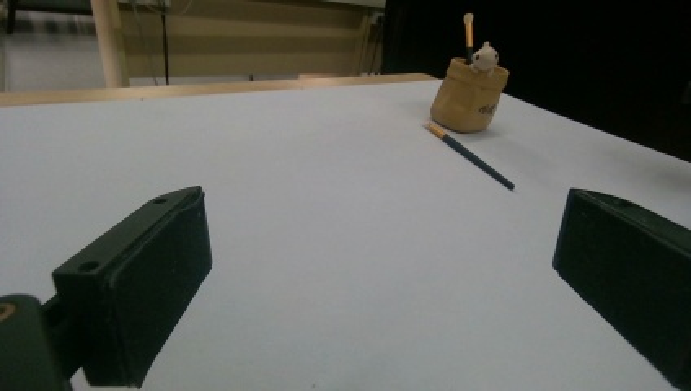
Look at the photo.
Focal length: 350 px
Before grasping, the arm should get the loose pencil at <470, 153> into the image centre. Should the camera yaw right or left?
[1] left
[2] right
[2]
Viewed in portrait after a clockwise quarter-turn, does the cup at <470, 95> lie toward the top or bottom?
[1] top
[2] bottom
[2]
